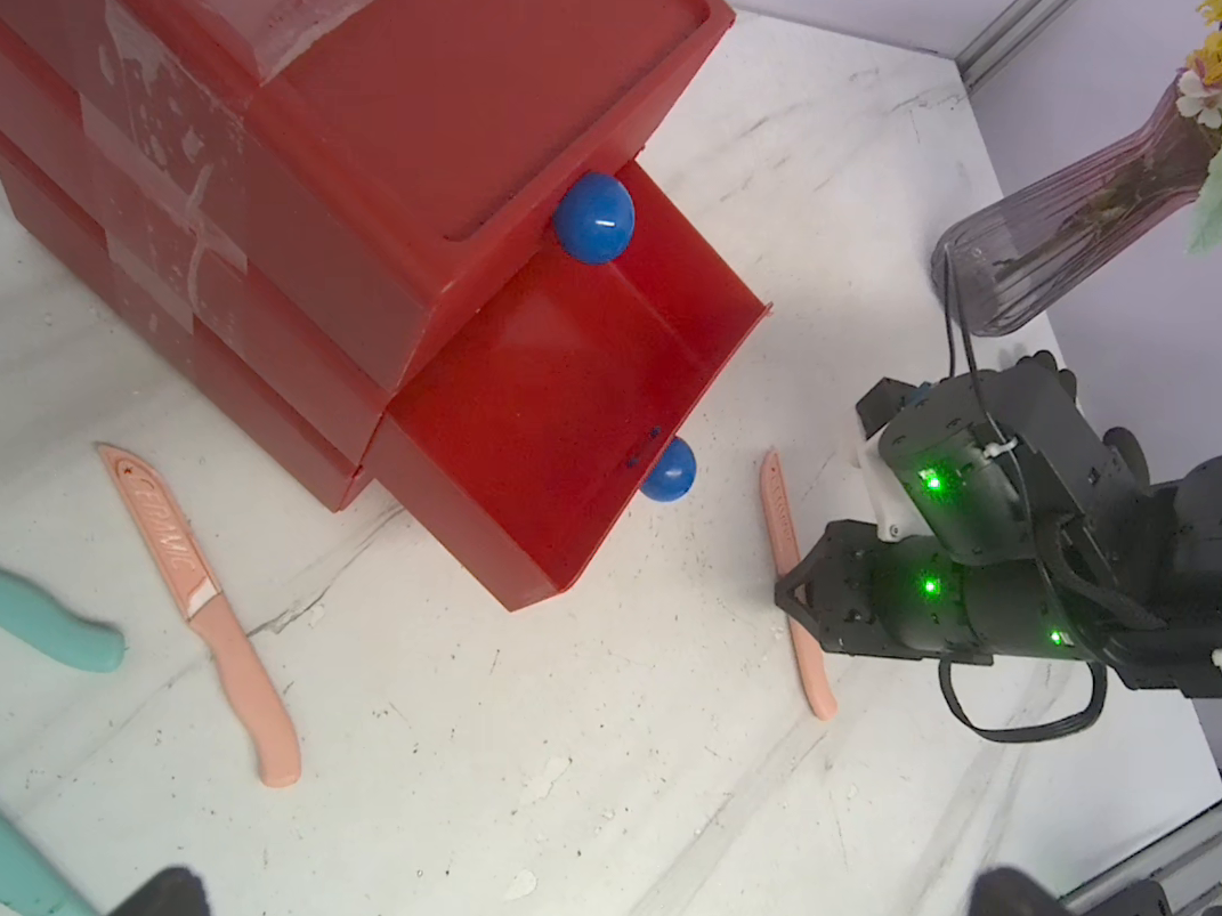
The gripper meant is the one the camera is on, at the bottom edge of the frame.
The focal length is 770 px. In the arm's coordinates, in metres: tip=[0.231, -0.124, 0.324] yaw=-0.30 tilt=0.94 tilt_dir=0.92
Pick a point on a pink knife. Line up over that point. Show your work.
Pink knife: at (255, 703)
Going straight down, the gripper lands at: (314, 846)
Error right in the picture ~ -0.034 m
Error up in the picture ~ 0.057 m
Picture right, in the arm's axes = (cos(yaw), sin(yaw)) = (cos(-0.30), sin(-0.30)) = (0.955, -0.296)
Picture up, in the arm's axes = (-sin(yaw), cos(yaw)) = (0.296, 0.955)
Move = error right * picture right + error up * picture up = -0.034 * (0.955, -0.296) + 0.057 * (0.296, 0.955) = (-0.016, 0.064) m
New position = tip + move = (0.231, -0.124) + (-0.016, 0.064) = (0.215, -0.060) m
Length of the move = sqrt((-0.016)**2 + 0.064**2) = 0.066 m
Lined up before the move (within 0.02 m)? 0.066 >= 0.02, so no
